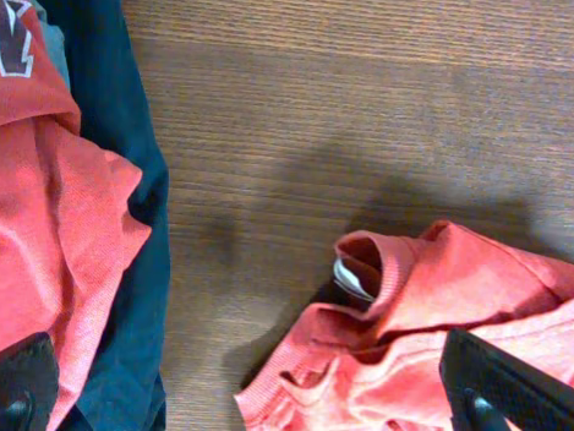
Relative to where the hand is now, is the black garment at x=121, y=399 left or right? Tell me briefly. Easy: left.
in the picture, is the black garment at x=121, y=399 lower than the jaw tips Yes.
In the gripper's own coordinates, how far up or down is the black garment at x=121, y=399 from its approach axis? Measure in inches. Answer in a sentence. It's 2.6 inches down in the gripper's frame.
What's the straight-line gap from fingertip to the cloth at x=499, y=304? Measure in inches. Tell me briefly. Roughly 5.8 inches.
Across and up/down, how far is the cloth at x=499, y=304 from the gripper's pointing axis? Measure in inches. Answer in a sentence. You'd move 4.6 inches right and 1.9 inches down.
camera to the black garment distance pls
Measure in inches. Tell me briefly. 6.3 inches, roughly.
